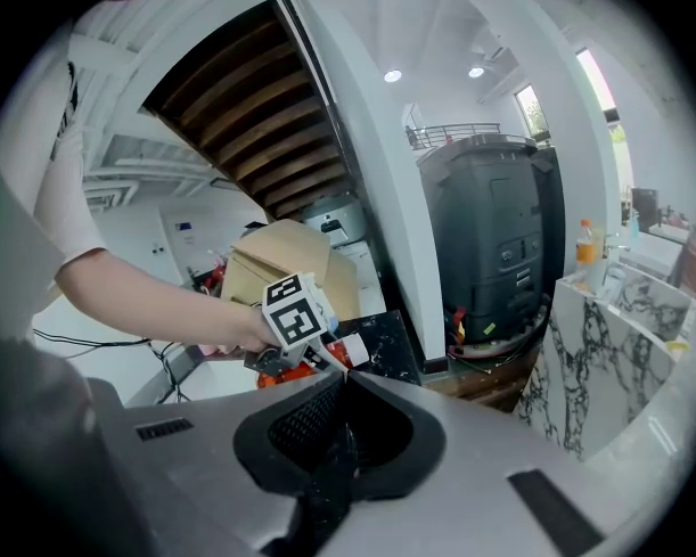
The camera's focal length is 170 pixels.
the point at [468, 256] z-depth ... 677 millimeters
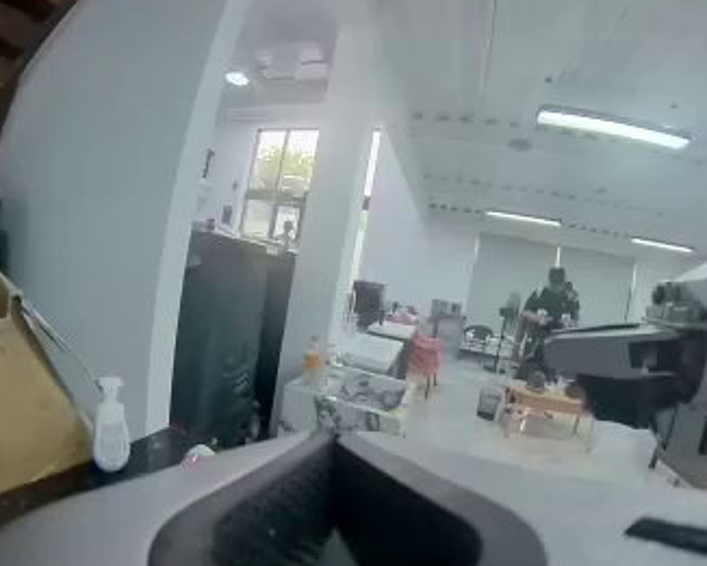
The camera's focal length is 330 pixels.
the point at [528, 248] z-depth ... 4181 millimeters
